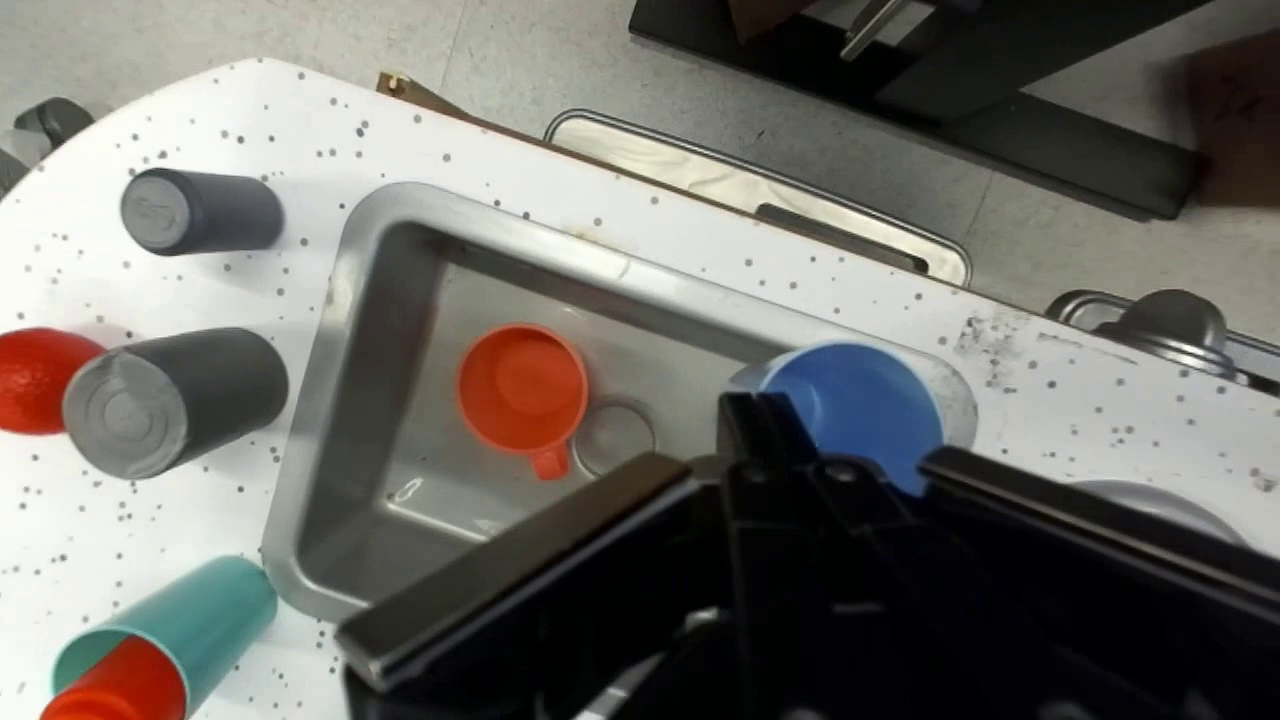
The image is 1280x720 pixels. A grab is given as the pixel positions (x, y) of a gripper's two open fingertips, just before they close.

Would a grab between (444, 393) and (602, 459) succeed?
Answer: Yes

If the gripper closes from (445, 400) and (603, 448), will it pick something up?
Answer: Yes

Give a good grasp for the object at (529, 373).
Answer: [[448, 370], [611, 417]]

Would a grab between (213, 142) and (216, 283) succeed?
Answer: Yes

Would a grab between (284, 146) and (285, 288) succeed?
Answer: No

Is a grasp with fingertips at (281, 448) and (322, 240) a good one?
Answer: No

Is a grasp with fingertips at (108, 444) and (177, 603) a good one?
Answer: No

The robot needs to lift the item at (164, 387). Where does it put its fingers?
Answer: [[152, 310], [219, 480]]

